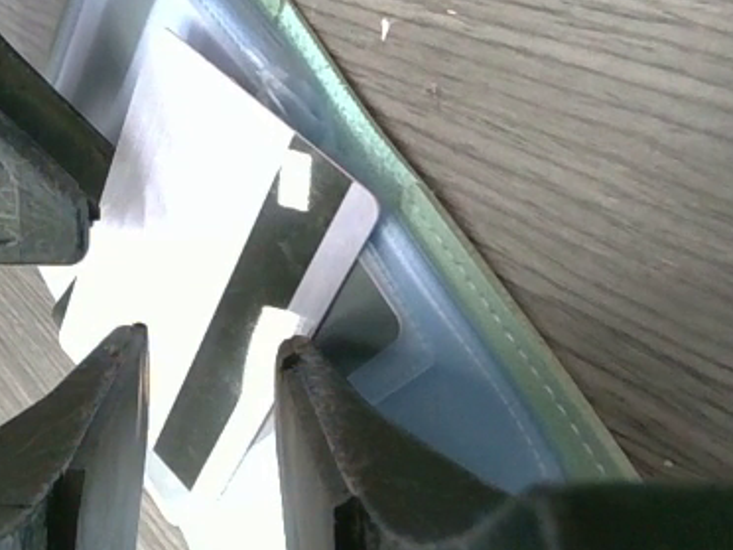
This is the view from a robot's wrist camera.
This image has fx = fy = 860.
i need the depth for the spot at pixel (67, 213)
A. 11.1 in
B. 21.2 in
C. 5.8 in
C
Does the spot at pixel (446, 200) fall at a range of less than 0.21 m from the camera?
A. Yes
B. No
A
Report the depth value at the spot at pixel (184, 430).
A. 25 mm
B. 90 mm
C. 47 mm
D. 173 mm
D
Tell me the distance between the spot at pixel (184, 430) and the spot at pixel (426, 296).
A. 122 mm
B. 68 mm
B
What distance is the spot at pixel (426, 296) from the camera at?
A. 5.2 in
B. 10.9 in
A
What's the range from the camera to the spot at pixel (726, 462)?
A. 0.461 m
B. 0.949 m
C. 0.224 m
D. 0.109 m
D
